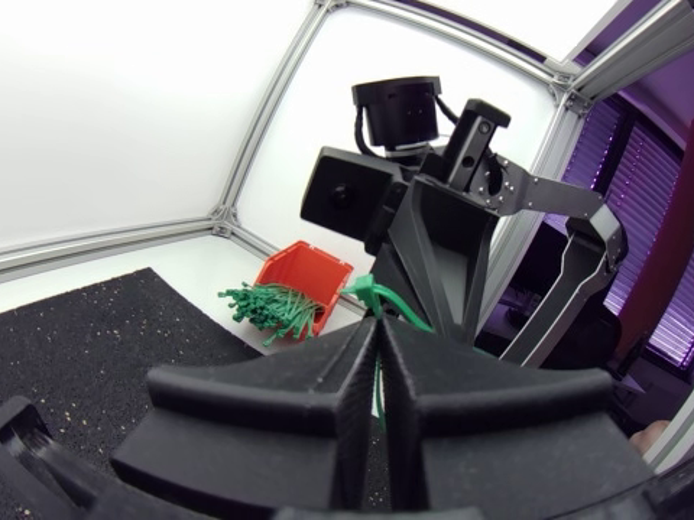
Query: How far do you reckon the spot at pixel 579,293 is from the spot at pixel 204,418 (centimetres)?
Result: 43.5
Query: Determine the distance from the spot at pixel 652,228 to the spot at pixel 188,246. I need it in centimetres.
Result: 301.2
Query: Find the distance between the spot at pixel 188,246 and the camera. I need it in centimetres.
Result: 73.9
Query: If you measured from the camera, how much farther would the spot at pixel 579,293 be than the spot at pixel 204,418 (centimetres)?
Result: 29.8
Query: Distance between the spot at pixel 340,74 and the spot at pixel 417,353 please
I need it in centimetres.
Result: 84.8
